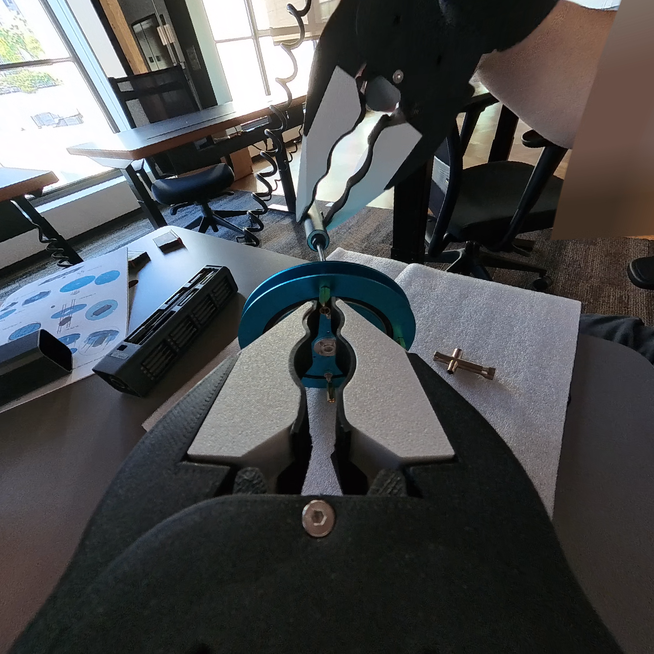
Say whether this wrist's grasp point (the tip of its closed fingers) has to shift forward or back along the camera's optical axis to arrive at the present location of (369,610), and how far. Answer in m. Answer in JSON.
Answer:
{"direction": "back", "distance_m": 0.113}

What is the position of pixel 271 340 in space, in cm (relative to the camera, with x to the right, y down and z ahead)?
(-2.1, 0.5, 10.3)

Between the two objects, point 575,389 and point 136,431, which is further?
point 136,431

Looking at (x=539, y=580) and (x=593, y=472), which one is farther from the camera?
(x=593, y=472)

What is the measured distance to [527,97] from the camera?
22.5 cm

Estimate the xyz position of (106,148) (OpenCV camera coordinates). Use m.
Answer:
(-0.942, -0.766, 1.174)

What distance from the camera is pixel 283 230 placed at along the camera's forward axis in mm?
2082

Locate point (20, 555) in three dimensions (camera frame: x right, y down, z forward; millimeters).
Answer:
(-205, 153, 184)

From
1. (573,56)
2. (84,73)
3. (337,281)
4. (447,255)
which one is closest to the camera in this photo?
(337,281)

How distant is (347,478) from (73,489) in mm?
211

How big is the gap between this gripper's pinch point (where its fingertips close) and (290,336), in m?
0.05

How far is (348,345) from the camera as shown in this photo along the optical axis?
0.10 m

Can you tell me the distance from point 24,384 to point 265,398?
35.5 cm

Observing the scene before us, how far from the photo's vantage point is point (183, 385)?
0.27 m

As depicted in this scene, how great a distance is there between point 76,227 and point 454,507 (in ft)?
11.38

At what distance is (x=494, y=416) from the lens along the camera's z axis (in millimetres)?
197

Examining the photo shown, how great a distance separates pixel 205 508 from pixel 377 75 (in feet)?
0.72

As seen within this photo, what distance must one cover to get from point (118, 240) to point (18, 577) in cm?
294.7

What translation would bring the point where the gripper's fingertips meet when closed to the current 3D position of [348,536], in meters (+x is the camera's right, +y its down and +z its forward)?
(0.004, 0.051, -0.105)

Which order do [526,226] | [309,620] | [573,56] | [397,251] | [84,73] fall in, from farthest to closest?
[84,73] > [526,226] > [397,251] > [573,56] > [309,620]

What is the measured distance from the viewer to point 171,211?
1.82m

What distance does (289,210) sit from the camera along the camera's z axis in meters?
2.24

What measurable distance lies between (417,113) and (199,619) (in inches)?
9.17

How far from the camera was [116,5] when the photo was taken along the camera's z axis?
2194 mm

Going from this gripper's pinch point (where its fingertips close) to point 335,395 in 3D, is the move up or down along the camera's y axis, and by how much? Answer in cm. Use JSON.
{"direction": "down", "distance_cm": 7.1}

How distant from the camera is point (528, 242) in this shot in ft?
4.90

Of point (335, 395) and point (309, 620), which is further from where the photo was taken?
point (335, 395)
